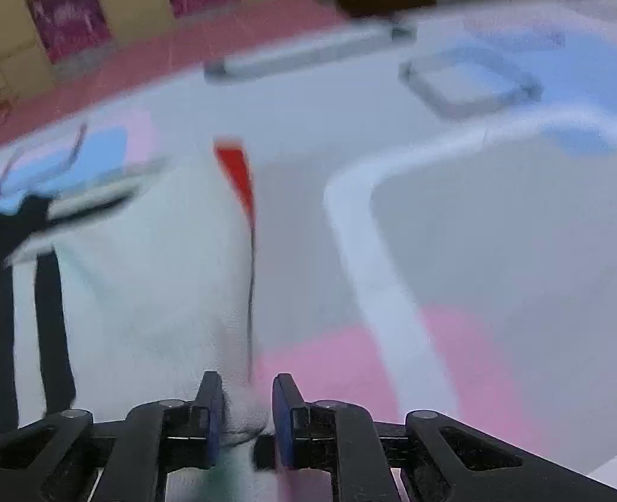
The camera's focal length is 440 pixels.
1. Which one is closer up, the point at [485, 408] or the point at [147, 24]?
the point at [485, 408]
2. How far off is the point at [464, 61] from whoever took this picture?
41.9 centimeters
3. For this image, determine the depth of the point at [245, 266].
23.3 centimeters
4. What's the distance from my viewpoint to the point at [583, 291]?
19.4 centimeters
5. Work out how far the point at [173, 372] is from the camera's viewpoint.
18.8 centimeters
